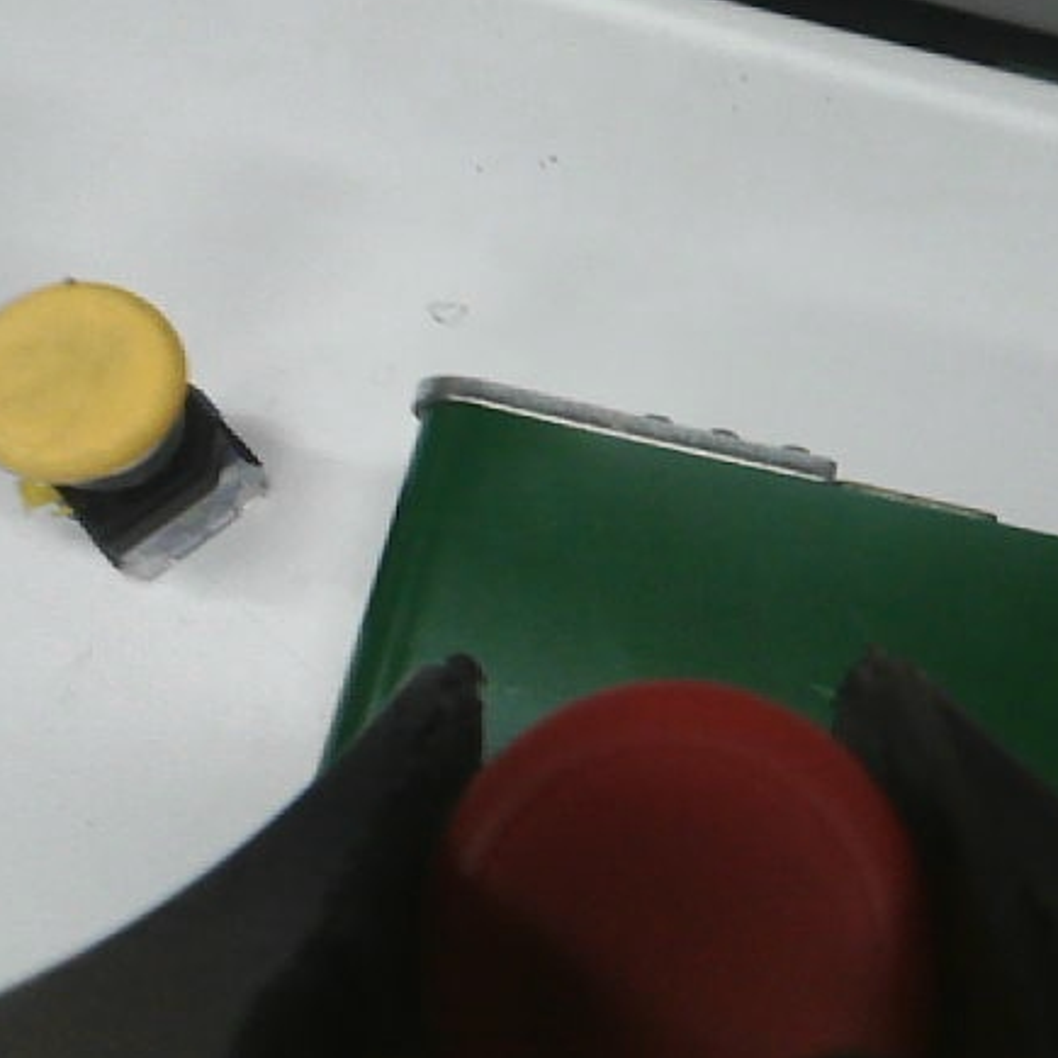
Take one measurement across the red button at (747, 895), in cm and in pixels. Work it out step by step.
True span ≈ 3.7 cm
Edges: (443, 895), (915, 895)
Span in the image = 915 − 443 = 472 px
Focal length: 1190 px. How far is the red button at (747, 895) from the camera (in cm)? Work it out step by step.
Distance from the camera = focal length × true span / span in the image = 1190 × 3.7 / 472 = 9.3 cm
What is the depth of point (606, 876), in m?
0.093
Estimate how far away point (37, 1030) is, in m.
0.064
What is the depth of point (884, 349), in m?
0.314
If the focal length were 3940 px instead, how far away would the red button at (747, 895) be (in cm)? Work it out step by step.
Distance from the camera = focal length × true span / span in the image = 3940 × 3.7 / 472 = 30.9 cm
